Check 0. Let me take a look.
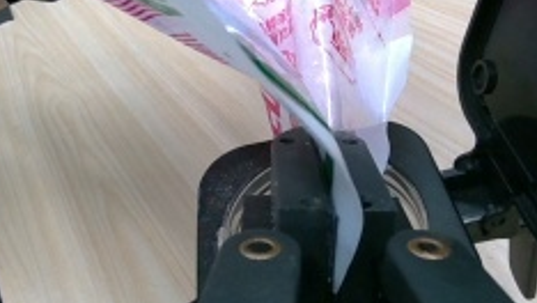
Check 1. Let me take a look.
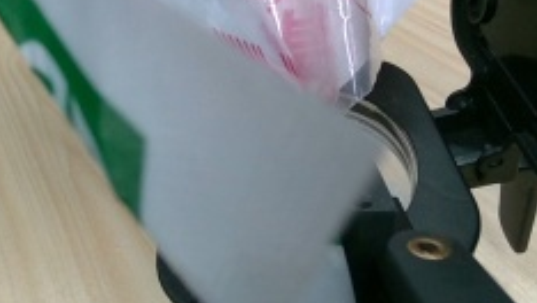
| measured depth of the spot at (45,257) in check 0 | 10.1 in |
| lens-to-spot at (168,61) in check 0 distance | 14.2 in |
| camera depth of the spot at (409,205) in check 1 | 4.2 in |
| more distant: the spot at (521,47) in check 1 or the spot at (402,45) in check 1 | The spot at (402,45) in check 1 |
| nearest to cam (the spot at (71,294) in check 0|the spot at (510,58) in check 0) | The spot at (510,58) in check 0 |
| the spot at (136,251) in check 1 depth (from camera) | 8.4 in |
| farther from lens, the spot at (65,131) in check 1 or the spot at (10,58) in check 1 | The spot at (10,58) in check 1 |
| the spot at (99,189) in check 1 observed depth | 9.5 in |
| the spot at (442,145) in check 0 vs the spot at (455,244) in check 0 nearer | The spot at (455,244) in check 0 |
